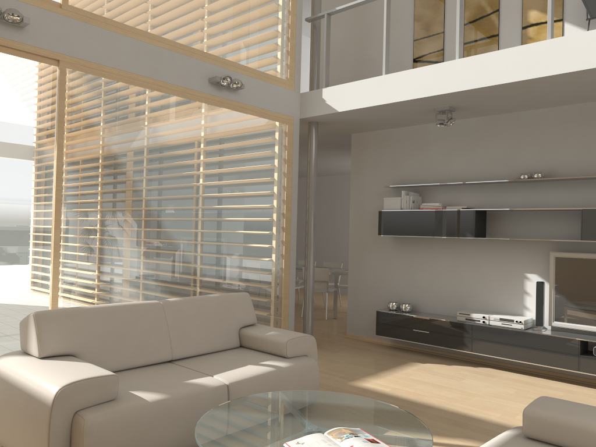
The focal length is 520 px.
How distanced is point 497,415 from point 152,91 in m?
3.93

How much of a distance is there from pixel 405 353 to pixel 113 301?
3367mm

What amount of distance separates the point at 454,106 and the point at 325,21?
1804 mm

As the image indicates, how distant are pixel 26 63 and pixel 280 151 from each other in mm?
2723

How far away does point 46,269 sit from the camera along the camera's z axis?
155 inches

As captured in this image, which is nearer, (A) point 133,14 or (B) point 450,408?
(B) point 450,408

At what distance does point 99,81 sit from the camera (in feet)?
13.9

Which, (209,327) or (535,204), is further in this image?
(535,204)

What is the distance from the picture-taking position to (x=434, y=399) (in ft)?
14.2

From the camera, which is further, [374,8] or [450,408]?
[374,8]

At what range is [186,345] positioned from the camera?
376 cm

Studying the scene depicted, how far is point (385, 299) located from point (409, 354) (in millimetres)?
807

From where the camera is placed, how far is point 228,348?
4036 millimetres

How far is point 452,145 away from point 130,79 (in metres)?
3.57

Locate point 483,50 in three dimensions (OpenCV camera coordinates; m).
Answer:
(2.06, -1.91, 5.71)

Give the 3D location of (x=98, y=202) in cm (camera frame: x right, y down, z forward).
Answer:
(-163, -17, 423)

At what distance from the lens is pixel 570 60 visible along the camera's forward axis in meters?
4.11

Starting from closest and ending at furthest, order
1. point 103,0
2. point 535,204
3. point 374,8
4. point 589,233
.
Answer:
point 103,0 < point 589,233 < point 535,204 < point 374,8

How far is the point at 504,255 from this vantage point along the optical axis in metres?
5.50

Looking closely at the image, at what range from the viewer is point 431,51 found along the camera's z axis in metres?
6.14

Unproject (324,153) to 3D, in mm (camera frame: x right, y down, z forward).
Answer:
(442, -1171, 8621)

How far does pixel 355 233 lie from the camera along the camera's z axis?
6.81 meters

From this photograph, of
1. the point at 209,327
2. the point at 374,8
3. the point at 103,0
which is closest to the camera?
the point at 209,327
